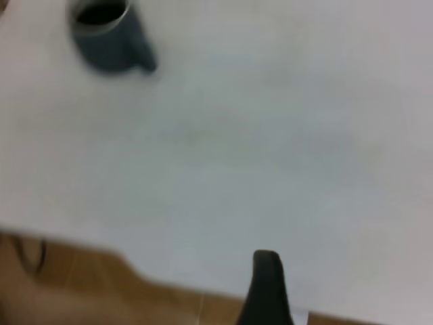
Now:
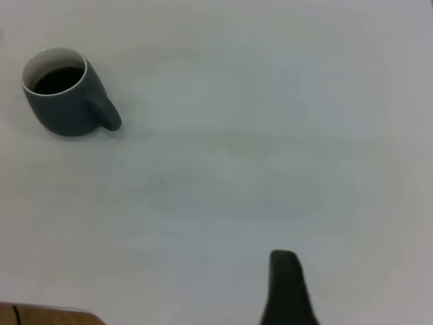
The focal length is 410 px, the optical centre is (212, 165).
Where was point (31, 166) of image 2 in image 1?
[68, 99]
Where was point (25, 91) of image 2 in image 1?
[66, 23]
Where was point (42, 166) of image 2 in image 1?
[79, 101]
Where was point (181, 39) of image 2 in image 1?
out of view
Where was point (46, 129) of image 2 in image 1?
[84, 63]
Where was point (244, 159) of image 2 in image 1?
[276, 115]
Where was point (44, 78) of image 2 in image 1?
[85, 11]
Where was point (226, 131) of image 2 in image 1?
[262, 84]
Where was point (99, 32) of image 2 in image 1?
out of view
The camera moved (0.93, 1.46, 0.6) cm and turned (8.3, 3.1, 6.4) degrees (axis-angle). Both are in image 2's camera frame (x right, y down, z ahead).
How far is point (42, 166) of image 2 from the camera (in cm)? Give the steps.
Match in image 1: (79, 101)
Lens distortion: small
With the camera's turn undone = (79, 101) rotated by (-8.3, -3.1, -6.4) degrees = (52, 177)
Parallax in y = 177 − 166 = 11 px
Pixels from centre = 177 − 165 = 12 px
Depth = (focal length × move down − pixels from centre × move ahead) ÷ parallax = (410 × 1.46 − 12 × 0.6) ÷ 11 = (598.6 − 7.2) ÷ 11 = 591.4 ÷ 11 = 53.8 cm
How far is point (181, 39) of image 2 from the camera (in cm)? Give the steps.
Match in image 1: out of view, so can't triangulate
Depth ≈ 66.0 cm
